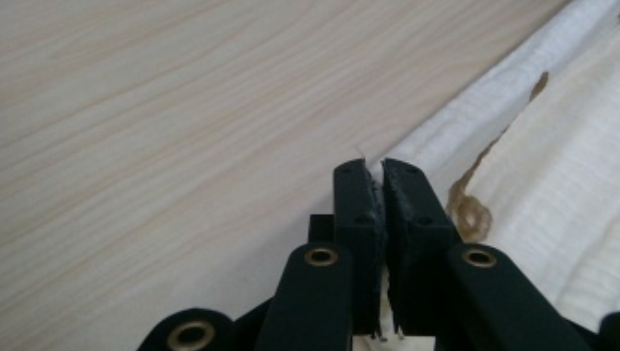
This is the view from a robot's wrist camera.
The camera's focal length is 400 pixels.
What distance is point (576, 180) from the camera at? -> 18.4 cm
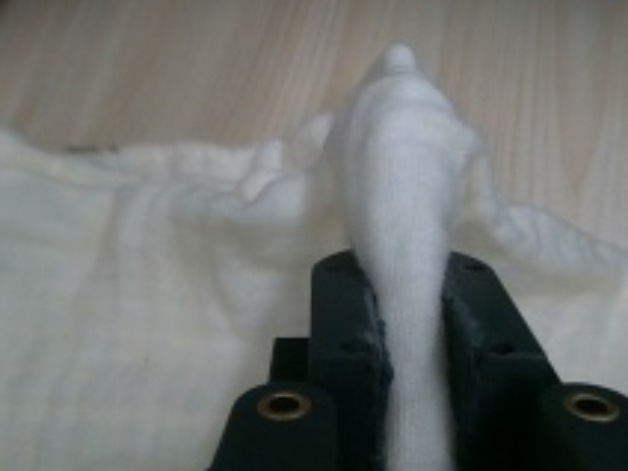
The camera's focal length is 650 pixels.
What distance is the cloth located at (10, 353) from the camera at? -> 11.0 cm
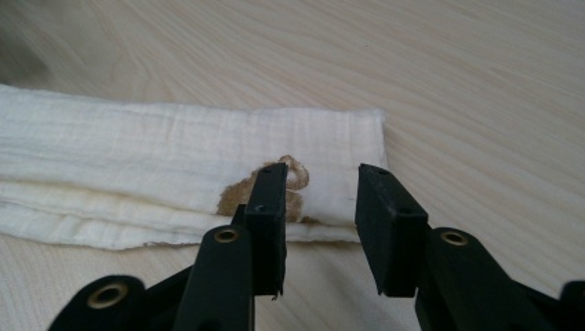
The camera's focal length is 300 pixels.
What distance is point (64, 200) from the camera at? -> 15.1 cm
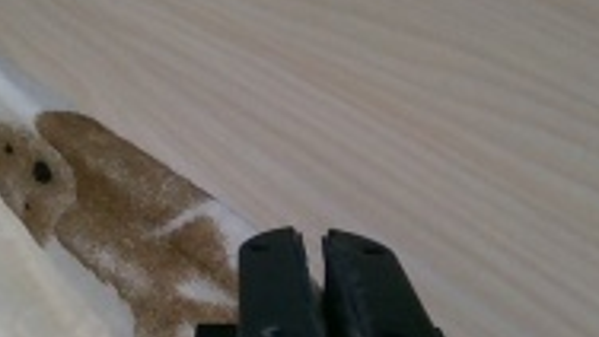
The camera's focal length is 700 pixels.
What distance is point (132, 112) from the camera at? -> 22.1 cm
